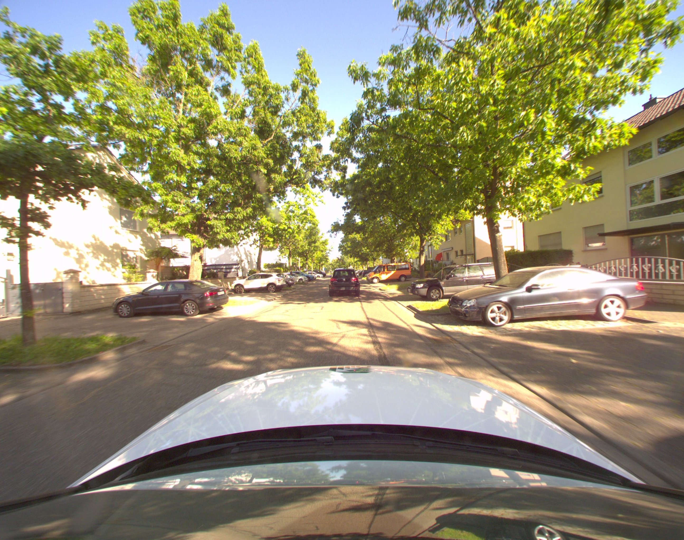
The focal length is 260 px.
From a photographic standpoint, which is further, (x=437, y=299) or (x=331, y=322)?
(x=437, y=299)

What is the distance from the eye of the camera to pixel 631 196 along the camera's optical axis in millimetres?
12478

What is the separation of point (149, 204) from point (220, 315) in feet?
15.0

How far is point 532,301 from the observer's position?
20.7 feet

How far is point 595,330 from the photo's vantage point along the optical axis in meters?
5.29

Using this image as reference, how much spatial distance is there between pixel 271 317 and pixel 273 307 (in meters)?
2.84

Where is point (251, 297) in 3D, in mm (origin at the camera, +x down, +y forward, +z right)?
(1832, 16427, -6127)

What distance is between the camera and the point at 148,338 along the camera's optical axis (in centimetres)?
671

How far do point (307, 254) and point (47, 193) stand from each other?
1674 inches

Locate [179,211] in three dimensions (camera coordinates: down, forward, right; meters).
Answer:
(-2.72, 12.33, -8.07)

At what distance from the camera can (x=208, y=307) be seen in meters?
10.2

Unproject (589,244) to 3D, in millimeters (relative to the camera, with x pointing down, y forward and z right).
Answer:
(-1389, 14778, 13986)

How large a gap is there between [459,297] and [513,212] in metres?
5.85

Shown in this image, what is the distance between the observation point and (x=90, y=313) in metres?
10.6

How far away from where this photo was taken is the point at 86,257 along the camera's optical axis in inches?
544

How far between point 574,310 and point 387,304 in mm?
6116

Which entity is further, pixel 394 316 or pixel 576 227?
pixel 576 227

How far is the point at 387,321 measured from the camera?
7430 mm

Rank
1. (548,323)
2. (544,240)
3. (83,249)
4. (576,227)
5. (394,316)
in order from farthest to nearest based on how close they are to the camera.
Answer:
(544,240), (576,227), (83,249), (394,316), (548,323)

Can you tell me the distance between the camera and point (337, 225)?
29.8m

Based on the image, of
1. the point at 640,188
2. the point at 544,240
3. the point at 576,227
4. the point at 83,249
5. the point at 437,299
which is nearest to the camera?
the point at 437,299

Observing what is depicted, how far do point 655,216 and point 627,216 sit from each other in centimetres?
116

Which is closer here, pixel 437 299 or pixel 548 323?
pixel 548 323
